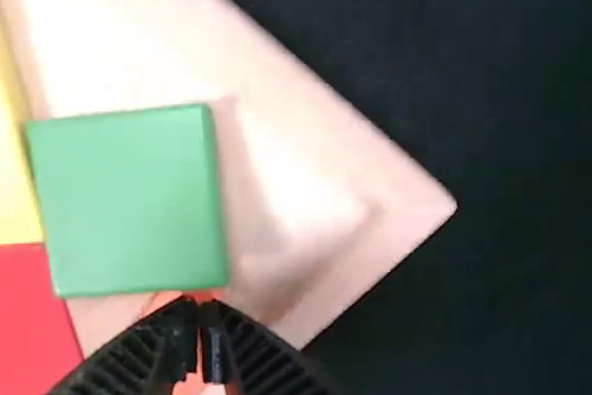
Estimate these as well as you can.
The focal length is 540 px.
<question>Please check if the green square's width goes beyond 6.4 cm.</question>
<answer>nope</answer>
